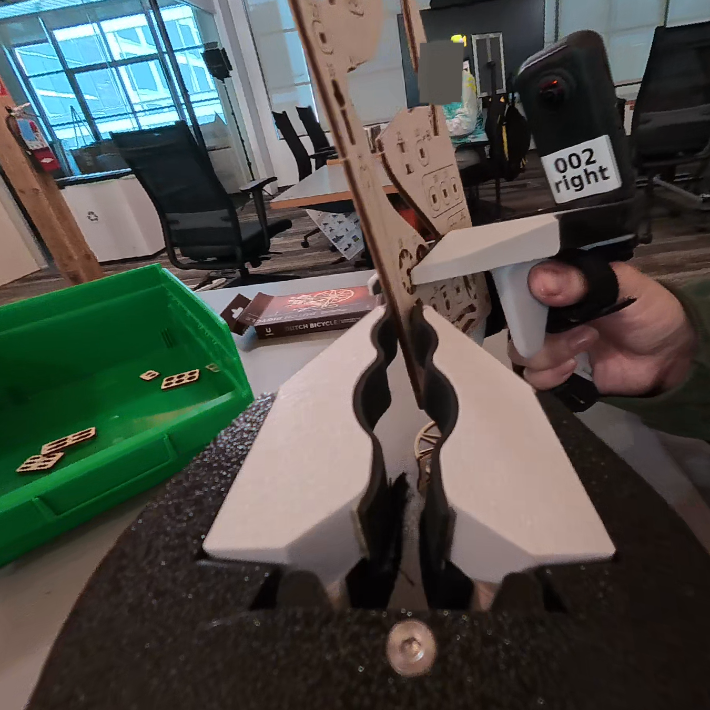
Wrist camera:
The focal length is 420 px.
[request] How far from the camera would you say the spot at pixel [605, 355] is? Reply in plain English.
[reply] The spot at pixel [605, 355] lies at roughly 21.9 centimeters from the camera.
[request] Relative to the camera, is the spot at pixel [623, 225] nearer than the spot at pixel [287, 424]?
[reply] Nope.
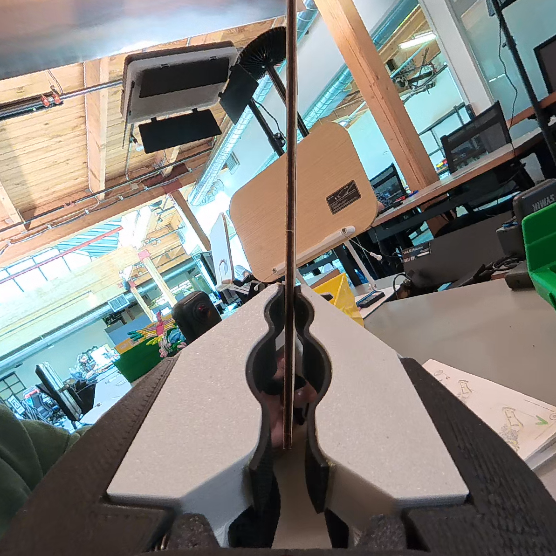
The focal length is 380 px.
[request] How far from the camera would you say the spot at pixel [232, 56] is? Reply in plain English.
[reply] The spot at pixel [232, 56] lies at roughly 97.2 centimeters from the camera.
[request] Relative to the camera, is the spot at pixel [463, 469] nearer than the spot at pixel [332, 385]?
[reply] Yep.
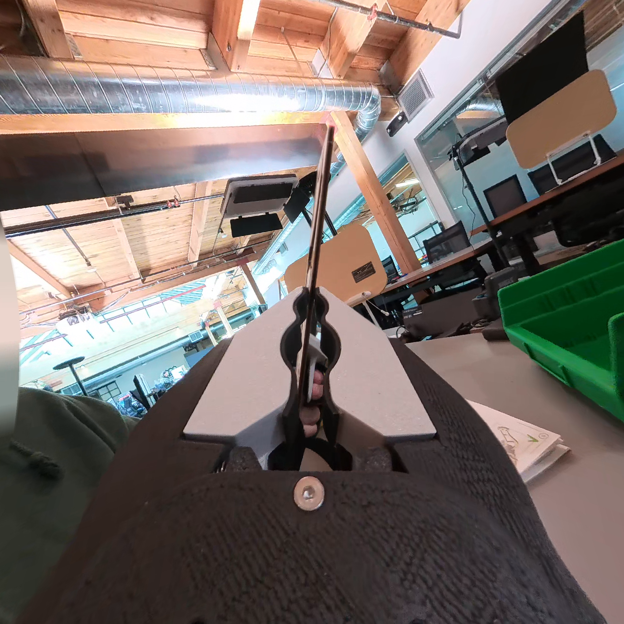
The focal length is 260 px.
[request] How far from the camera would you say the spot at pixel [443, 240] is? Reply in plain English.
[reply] The spot at pixel [443, 240] lies at roughly 261.8 centimeters from the camera.
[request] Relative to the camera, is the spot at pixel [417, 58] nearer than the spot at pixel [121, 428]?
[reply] Nope.
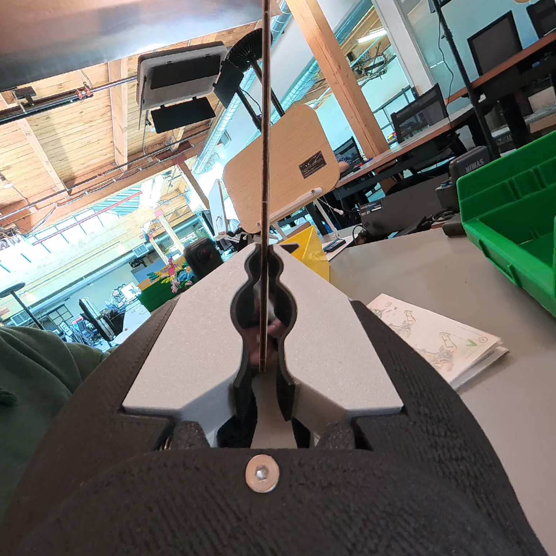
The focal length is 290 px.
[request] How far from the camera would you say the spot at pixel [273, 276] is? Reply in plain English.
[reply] The spot at pixel [273, 276] lies at roughly 12.9 centimeters from the camera.
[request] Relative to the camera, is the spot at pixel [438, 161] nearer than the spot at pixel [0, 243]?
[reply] Yep.
